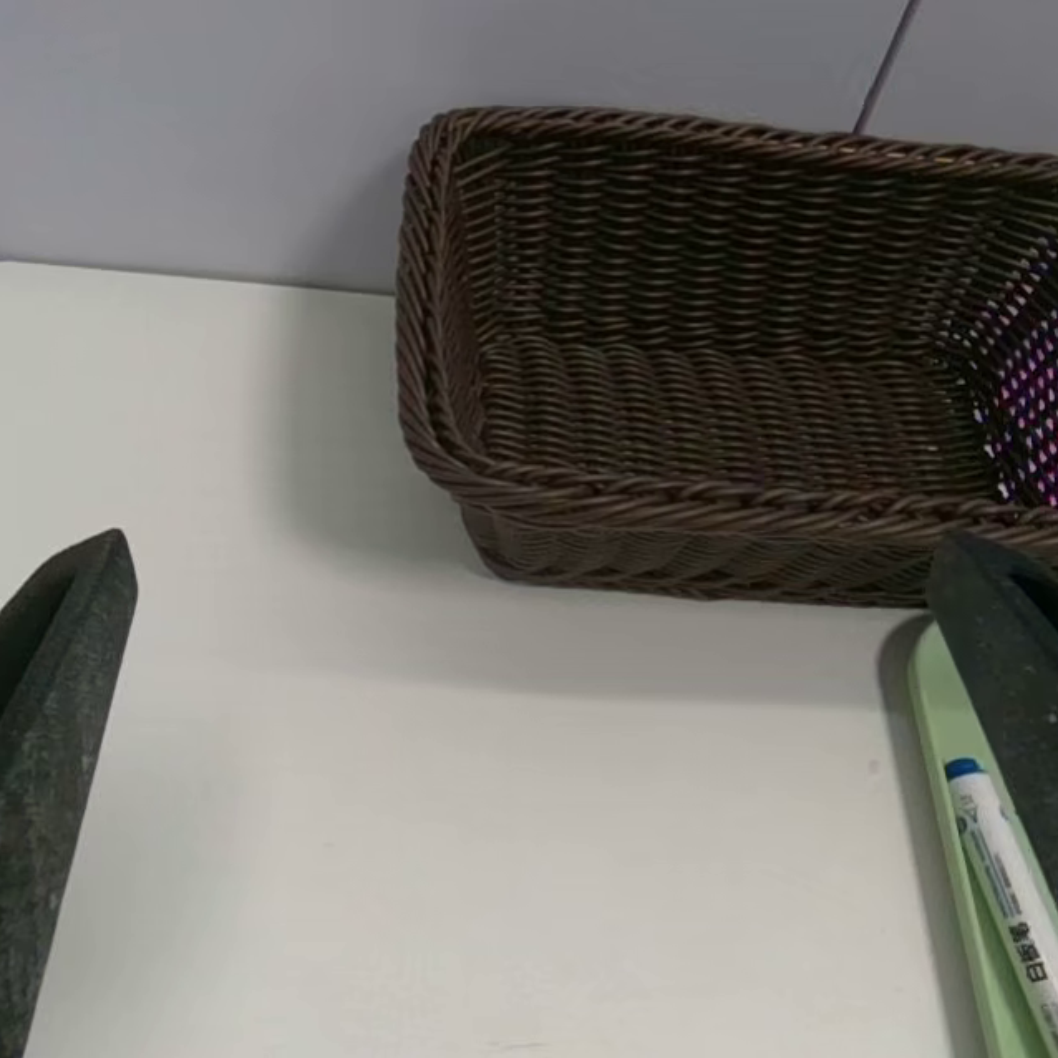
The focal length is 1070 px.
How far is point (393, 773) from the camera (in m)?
0.381
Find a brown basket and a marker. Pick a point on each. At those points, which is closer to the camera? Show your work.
Brown basket: pixel (811, 332), depth ≈ 49.5 cm
Marker: pixel (1025, 946), depth ≈ 35.0 cm
Depths: 35.0 < 49.5
Closer to the camera: marker
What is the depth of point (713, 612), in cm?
42.9
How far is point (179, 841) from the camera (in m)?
0.361
